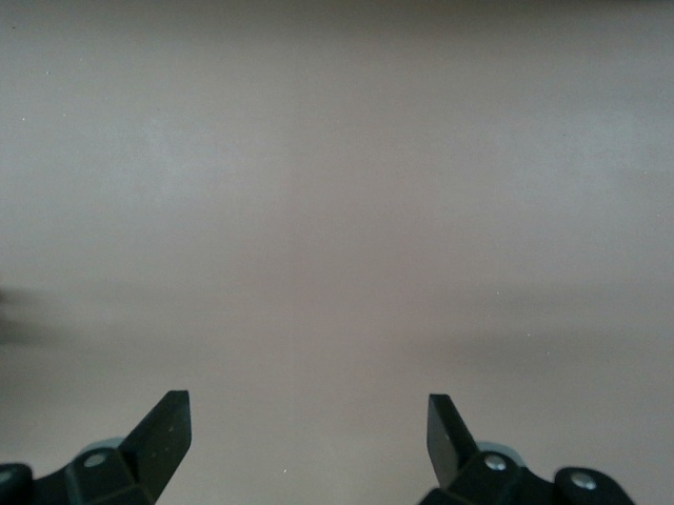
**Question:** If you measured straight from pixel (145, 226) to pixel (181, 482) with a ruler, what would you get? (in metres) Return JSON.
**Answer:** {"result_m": 0.404}

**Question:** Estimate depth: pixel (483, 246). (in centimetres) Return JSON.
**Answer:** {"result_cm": 57.9}

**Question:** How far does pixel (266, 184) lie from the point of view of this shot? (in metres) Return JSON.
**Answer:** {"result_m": 0.578}

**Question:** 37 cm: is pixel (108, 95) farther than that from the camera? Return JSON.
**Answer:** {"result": true}

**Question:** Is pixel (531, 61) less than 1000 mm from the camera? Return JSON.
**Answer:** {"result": true}

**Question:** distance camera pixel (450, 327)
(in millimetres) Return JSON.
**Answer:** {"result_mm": 594}

